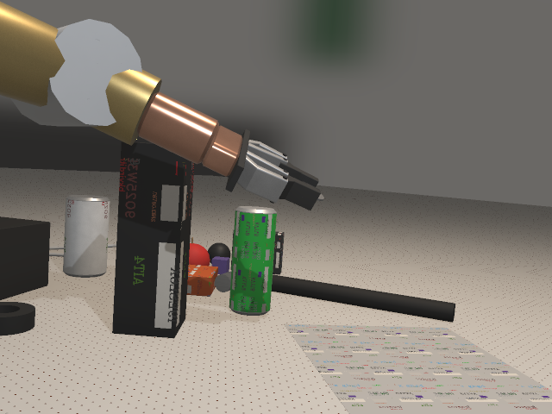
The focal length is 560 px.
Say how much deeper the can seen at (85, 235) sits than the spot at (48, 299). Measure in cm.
13.1cm

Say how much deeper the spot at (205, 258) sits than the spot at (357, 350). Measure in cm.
28.4cm

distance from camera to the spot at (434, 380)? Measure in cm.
53.3cm

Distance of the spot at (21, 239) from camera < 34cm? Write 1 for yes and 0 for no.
0

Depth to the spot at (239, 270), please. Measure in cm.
70.3cm

